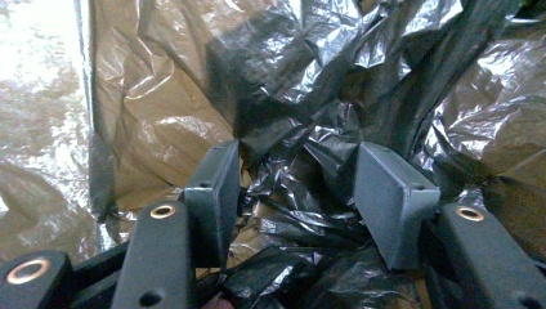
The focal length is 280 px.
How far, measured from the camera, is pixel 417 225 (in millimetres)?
73
